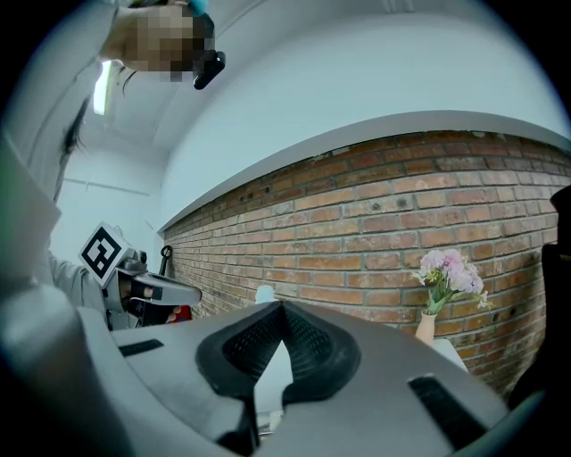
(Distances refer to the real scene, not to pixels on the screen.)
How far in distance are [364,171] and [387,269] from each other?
1.078 ft

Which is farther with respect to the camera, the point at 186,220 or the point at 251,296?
the point at 186,220

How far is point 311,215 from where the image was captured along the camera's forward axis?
50.1 centimetres

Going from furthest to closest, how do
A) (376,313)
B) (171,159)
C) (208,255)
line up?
(171,159) > (208,255) > (376,313)

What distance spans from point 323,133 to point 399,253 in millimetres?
429

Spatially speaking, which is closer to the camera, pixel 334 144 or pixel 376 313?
pixel 376 313

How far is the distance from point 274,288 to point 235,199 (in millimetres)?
555

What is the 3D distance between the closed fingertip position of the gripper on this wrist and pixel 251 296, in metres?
0.616

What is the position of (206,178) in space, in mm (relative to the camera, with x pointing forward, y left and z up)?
(739, 491, 334)

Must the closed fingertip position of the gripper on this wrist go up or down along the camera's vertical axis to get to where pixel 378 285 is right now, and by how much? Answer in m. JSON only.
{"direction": "down", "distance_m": 0.110}

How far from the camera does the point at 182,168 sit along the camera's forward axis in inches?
45.29

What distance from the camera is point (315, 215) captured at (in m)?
0.493

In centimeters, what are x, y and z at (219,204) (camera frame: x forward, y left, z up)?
(86.7, 45.1, 19.0)

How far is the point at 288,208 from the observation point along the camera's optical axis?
1.839ft

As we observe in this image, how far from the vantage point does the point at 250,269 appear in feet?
2.134

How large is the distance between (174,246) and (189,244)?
61.5cm

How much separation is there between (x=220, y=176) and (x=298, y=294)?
678mm

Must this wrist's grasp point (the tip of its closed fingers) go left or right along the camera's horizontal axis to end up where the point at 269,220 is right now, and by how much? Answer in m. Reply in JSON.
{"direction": "left", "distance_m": 0.064}

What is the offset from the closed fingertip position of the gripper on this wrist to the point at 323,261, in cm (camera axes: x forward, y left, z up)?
(35.4, -14.1, -4.8)

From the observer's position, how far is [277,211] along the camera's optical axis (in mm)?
589

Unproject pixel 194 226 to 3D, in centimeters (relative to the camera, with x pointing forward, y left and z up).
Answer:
(108.6, 81.6, 5.6)

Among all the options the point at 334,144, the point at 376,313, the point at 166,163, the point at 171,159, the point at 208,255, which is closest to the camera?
the point at 376,313

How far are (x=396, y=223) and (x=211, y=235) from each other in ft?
3.397

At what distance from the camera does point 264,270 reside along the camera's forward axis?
0.600 metres

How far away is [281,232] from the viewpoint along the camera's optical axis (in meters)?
0.568

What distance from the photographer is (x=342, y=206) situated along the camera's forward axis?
1.448 ft

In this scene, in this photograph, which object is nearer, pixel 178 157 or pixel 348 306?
pixel 348 306
